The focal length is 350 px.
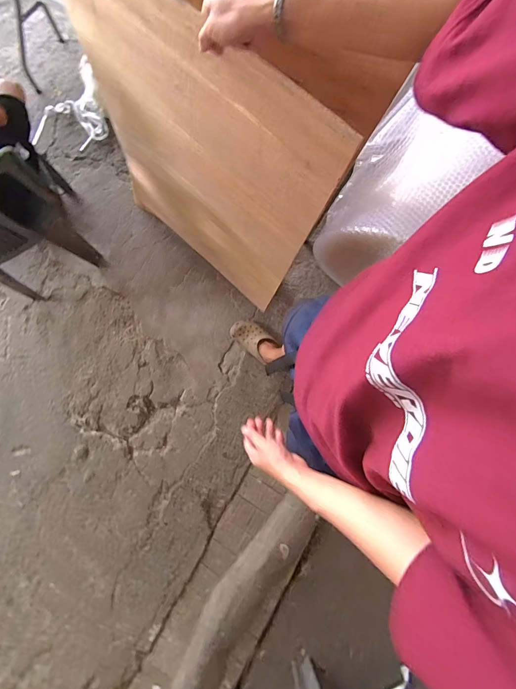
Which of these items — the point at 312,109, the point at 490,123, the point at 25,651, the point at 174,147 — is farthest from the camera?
the point at 25,651

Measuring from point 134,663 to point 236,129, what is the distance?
1689 mm

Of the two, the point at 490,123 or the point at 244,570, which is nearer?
the point at 490,123

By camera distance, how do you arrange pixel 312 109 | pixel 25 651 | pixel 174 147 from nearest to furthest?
1. pixel 312 109
2. pixel 174 147
3. pixel 25 651

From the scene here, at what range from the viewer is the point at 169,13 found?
0.42 metres

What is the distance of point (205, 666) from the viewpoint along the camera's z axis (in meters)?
1.36

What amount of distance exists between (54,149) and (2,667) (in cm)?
199.8

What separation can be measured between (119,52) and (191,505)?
1422 mm

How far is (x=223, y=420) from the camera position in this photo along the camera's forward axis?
1.42 meters

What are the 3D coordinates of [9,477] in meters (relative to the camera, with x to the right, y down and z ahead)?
(-0.963, 0.485, 1.313)

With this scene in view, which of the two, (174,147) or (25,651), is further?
(25,651)

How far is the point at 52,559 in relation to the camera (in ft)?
4.36

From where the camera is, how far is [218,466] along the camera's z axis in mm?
1412

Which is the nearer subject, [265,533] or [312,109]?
[312,109]

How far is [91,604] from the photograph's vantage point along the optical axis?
1337mm

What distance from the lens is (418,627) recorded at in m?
0.38

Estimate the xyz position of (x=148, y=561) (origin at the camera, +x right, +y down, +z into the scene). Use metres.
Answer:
(-0.423, 0.758, 1.377)

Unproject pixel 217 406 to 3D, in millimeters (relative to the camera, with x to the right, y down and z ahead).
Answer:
(-181, 214, 1420)

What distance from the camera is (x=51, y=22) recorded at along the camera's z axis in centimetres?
135.6

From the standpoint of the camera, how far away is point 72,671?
52.04 inches

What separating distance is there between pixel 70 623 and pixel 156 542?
0.38 meters

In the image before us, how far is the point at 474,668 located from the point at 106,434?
130.3 cm

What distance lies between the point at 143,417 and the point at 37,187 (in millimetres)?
911
